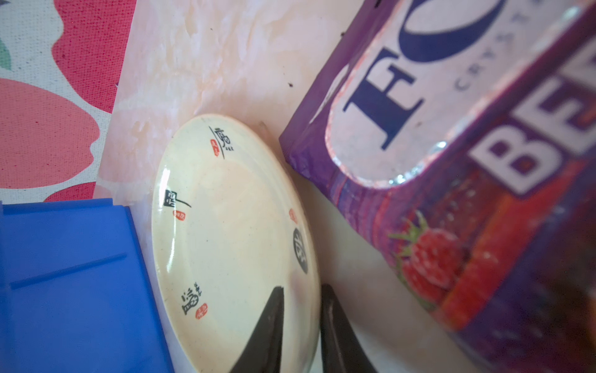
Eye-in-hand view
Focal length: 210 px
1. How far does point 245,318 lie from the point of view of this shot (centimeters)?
Looks like 12.9 centimeters.
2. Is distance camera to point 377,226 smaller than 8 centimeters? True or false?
true
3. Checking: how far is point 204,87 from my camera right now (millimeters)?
Point 204,87 sits about 148 millimeters away.
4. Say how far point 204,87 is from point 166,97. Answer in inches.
The distance is about 2.4 inches.
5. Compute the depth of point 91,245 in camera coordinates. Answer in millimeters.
Depth: 202 millimeters.
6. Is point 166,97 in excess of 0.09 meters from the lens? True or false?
true
